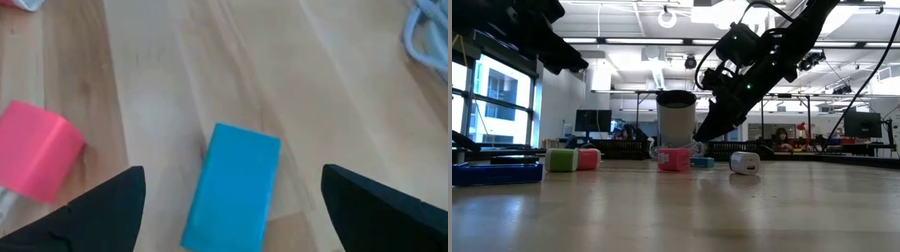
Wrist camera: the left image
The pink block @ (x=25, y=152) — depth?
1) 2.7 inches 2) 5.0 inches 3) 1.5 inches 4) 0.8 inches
2
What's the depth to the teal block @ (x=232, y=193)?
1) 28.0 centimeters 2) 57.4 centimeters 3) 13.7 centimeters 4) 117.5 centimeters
3
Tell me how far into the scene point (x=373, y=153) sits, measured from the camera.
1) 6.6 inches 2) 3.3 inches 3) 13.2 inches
1
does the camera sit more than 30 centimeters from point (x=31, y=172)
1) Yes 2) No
2
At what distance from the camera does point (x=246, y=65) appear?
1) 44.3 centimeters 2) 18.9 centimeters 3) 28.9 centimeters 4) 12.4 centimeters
2
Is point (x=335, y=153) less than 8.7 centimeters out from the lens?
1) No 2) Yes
1
